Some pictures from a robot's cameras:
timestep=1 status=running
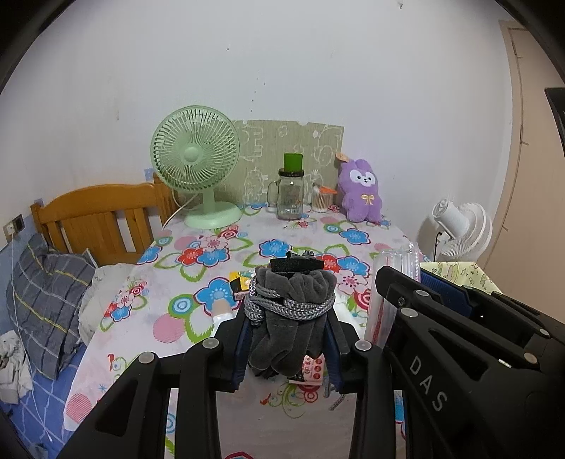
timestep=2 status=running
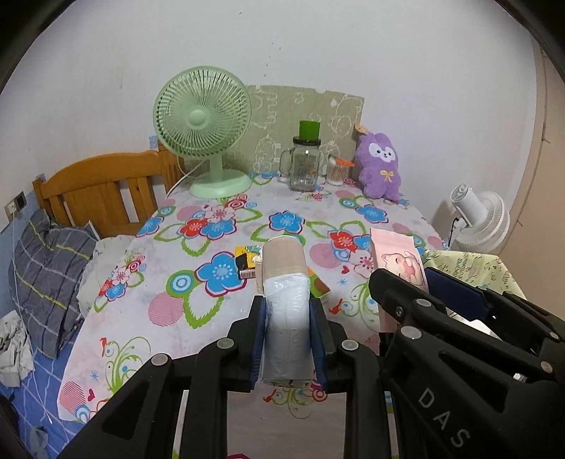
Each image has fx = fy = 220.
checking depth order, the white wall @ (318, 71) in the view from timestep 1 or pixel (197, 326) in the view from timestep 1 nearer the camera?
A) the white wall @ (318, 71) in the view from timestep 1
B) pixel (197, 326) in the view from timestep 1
B
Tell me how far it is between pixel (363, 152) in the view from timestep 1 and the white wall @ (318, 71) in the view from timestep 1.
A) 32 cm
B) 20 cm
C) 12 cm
A
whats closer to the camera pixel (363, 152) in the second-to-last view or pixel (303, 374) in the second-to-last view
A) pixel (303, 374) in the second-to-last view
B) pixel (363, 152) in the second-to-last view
A
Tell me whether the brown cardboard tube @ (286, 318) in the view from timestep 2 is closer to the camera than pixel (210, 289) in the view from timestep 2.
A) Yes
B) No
A
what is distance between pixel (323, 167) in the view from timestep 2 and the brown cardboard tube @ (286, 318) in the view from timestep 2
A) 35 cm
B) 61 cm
B
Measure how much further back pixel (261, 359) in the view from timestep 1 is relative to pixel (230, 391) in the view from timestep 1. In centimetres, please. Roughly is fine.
3 cm
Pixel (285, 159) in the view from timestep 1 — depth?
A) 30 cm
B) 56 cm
B
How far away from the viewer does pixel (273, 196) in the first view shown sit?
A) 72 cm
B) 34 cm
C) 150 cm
A
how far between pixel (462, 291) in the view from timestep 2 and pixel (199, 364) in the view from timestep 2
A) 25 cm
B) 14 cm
B
